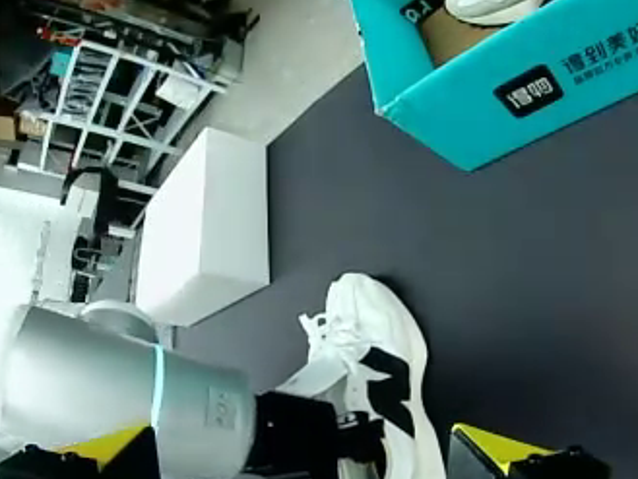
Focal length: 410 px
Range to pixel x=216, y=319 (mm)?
854mm
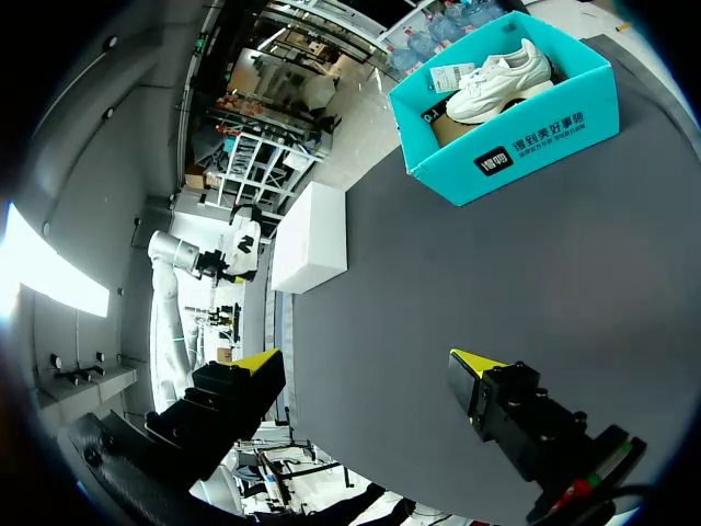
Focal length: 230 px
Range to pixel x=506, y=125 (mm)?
225mm
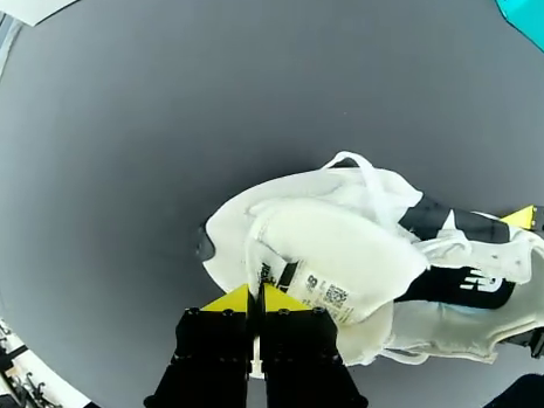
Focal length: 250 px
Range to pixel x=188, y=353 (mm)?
69mm
